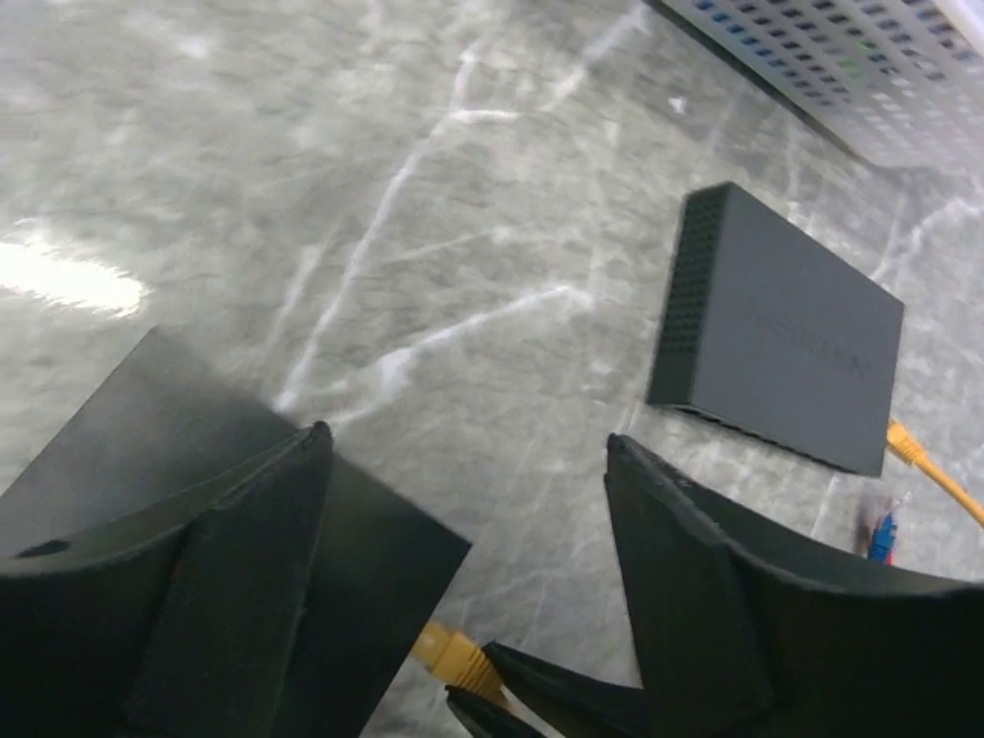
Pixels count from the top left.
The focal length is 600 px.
The yellow plug at pixel (452, 657), the black box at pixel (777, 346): which is nearer to the fingertips?
The nearer one: the yellow plug.
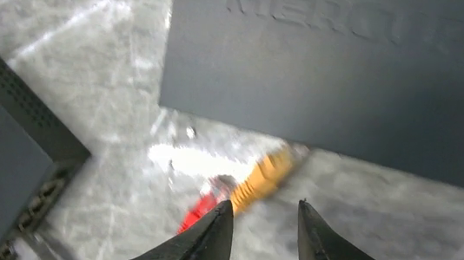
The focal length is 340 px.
The black network switch at pixel (36, 154), the yellow plug at pixel (274, 167): which is nearer to the fingertips?
The nearer one: the yellow plug.
